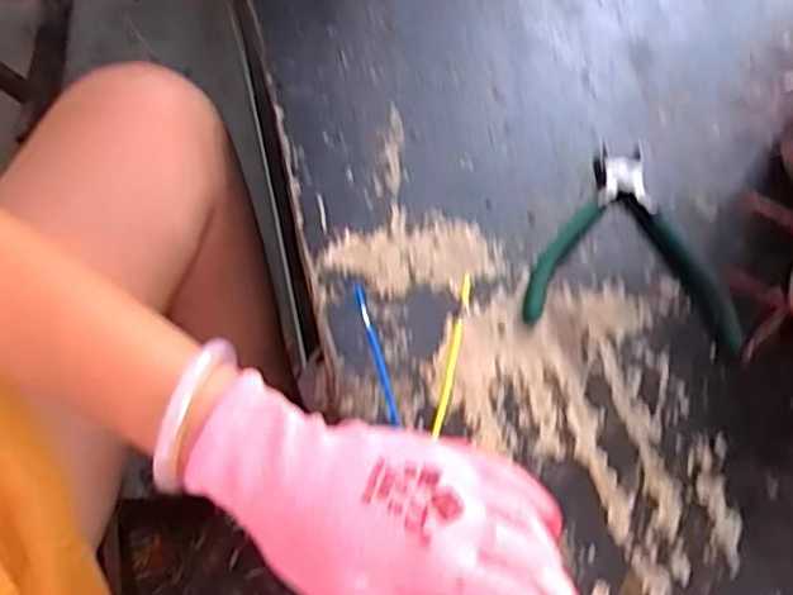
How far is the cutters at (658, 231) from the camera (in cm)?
49.1
